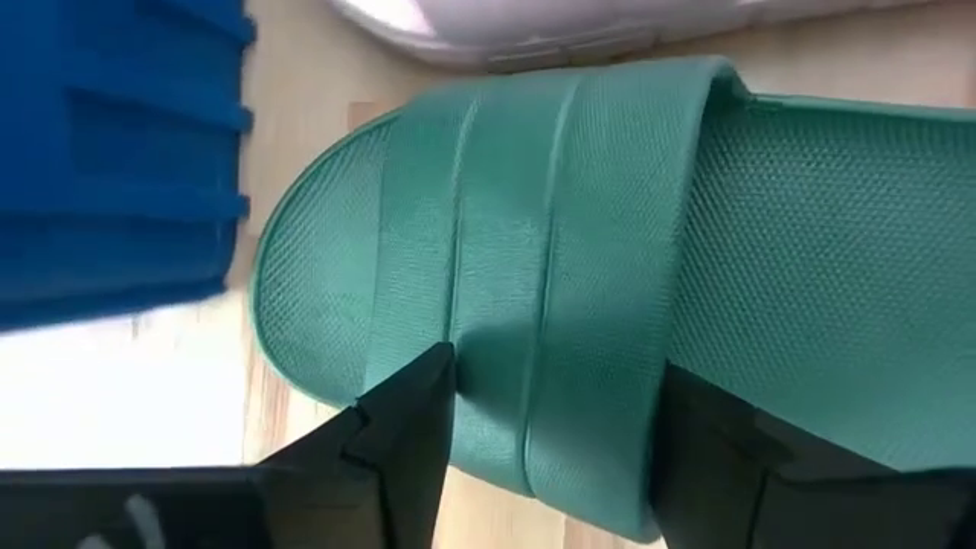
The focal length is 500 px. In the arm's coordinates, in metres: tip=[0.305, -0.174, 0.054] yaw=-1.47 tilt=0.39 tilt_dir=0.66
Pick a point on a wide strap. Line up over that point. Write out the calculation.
Wide strap: at (551, 229)
Going straight down, the gripper lands at: (537, 365)
Offset right in the picture ≈ 0.004 m
Offset up in the picture ≈ 0.029 m
Picture right, in the arm's axes = (cos(yaw), sin(yaw)) = (cos(-1.47), sin(-1.47)) = (0.101, -0.995)
Picture up, in the arm's axes = (-sin(yaw), cos(yaw)) = (0.995, 0.101)
Move = offset right * picture right + offset up * picture up = 0.004 * (0.101, -0.995) + 0.029 * (0.995, 0.101) = (0.029, -0.001) m
Target = tip + move = (0.305, -0.174) + (0.029, -0.001) = (0.334, -0.175) m
Distance to move = sqrt(0.029^2 + (-0.001)^2) = 0.029 m
Lined up before moving (within 0.02 m)? 0.029 >= 0.02, so no
